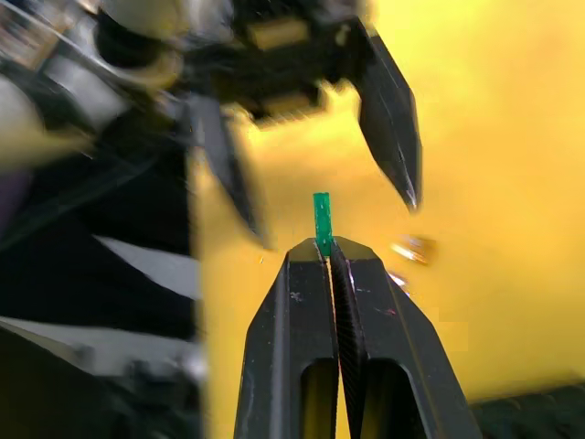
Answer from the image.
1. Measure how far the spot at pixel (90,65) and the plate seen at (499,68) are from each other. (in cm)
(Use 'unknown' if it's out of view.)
unknown
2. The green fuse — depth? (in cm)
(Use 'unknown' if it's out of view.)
10 cm
